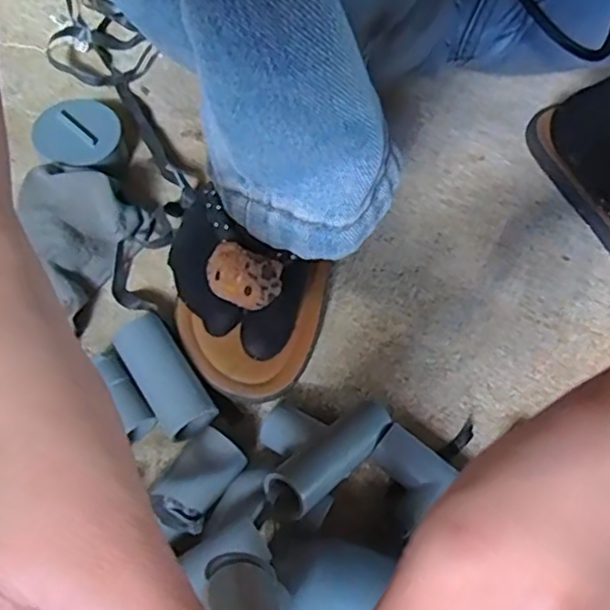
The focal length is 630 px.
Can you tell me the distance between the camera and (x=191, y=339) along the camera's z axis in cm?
40.5

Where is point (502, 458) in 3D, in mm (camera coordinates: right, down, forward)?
(40, 31, 128)

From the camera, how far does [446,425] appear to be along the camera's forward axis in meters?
0.413

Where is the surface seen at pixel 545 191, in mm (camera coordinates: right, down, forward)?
(194, -92, 511)

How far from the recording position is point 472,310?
17.89 inches

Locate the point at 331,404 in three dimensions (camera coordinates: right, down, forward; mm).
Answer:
(17, 65, 413)

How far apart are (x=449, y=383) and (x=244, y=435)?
14.1 cm

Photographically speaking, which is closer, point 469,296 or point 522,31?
point 522,31

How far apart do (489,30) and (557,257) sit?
17.3 cm

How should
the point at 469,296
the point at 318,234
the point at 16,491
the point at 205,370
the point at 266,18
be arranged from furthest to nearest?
the point at 469,296 → the point at 205,370 → the point at 318,234 → the point at 266,18 → the point at 16,491

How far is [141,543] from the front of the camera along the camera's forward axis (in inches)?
4.28

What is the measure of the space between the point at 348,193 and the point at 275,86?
52 millimetres

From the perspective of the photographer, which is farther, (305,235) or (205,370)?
(205,370)

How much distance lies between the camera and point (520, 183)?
512 millimetres

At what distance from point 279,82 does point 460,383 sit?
11.92 inches

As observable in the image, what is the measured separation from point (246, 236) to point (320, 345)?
3.48 inches

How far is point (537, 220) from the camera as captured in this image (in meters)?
0.497

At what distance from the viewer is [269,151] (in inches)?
7.88

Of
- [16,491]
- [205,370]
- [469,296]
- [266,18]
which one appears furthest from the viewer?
[469,296]

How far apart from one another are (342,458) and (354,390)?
0.224 feet

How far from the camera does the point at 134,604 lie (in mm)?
105

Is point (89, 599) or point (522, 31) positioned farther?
point (522, 31)

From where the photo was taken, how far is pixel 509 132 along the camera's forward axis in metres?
0.530
